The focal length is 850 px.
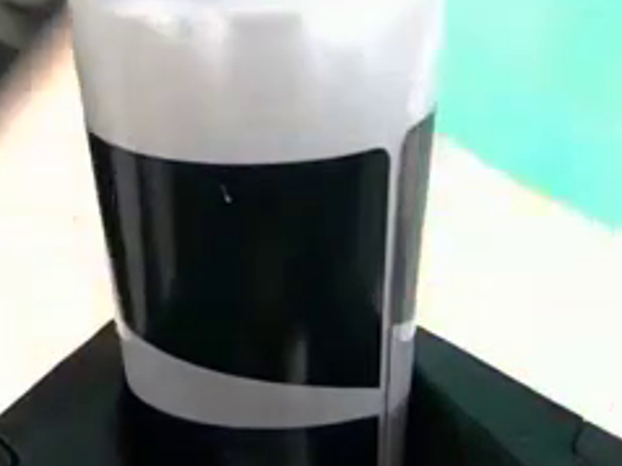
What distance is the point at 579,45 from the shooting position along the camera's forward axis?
359 millimetres

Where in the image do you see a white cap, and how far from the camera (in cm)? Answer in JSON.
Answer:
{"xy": [256, 58], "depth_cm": 6.4}

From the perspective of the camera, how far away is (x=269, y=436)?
7.9cm

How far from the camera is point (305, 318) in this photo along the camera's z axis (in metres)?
0.075

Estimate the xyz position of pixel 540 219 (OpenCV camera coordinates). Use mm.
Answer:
(80, -5, 319)

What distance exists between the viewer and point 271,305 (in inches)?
2.91

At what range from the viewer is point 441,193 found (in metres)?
0.318

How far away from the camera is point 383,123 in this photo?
7.1 cm

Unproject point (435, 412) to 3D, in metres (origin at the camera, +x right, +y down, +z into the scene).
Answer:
(0.012, 0.018, 0.090)

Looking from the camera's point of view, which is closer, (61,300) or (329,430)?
(329,430)

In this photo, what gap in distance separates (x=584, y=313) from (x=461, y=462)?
0.233 meters

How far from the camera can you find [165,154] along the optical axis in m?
0.068

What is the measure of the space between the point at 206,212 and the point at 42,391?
0.028 meters

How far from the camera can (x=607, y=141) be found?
0.339 metres

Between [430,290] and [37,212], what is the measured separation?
0.138 metres

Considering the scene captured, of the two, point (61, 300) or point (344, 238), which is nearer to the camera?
point (344, 238)
